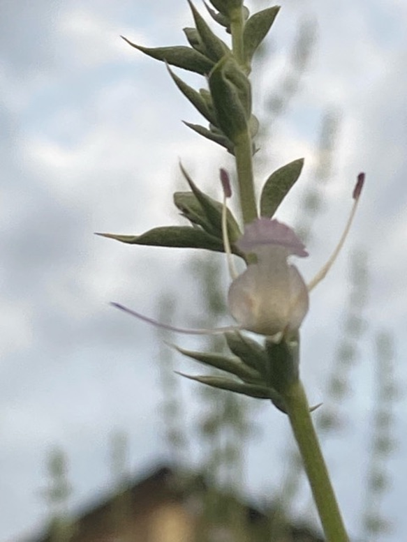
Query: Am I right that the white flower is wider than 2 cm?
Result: nope
